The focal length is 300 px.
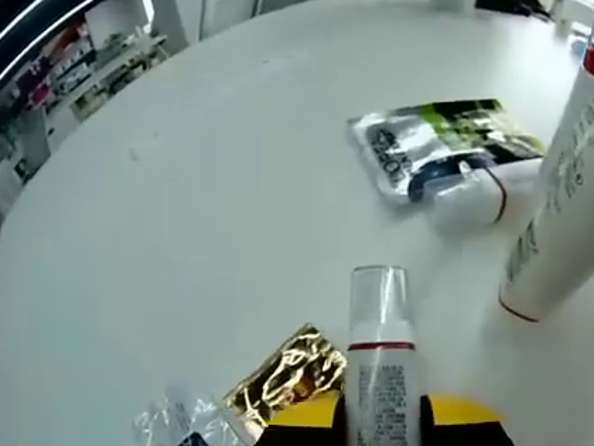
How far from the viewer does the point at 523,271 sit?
7.9 cm

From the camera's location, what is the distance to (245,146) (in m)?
0.272

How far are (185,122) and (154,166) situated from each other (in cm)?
8.2

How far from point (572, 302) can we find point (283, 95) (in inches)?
13.15

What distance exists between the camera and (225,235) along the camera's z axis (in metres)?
0.206

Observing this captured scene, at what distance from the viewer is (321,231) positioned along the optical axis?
0.186m

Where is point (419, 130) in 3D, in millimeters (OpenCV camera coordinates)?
(96, -79, 224)

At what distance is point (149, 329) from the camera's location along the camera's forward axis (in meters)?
0.176

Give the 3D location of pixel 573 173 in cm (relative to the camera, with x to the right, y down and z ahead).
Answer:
(6.6, -1.6, 5.0)

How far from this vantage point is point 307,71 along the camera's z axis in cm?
36.4

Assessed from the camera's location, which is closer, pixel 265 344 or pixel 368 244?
pixel 265 344

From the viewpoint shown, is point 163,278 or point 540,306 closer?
point 540,306

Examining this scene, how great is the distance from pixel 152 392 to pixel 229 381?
0.191ft

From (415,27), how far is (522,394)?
0.604 m

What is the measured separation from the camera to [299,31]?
54.3cm

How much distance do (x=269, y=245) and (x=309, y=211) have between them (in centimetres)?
3.5

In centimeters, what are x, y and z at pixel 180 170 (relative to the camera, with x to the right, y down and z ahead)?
(-11.7, -5.4, 28.0)

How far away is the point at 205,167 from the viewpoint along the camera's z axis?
0.268 m

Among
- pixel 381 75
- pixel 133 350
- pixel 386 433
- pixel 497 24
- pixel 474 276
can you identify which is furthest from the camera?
pixel 497 24

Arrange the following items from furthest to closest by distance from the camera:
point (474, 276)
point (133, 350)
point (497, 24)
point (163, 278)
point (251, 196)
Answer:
point (497, 24) > point (251, 196) > point (163, 278) > point (133, 350) > point (474, 276)

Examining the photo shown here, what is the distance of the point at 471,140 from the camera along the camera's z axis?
20.4 cm

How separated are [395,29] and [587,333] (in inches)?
22.31

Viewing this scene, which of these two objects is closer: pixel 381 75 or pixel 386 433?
pixel 386 433
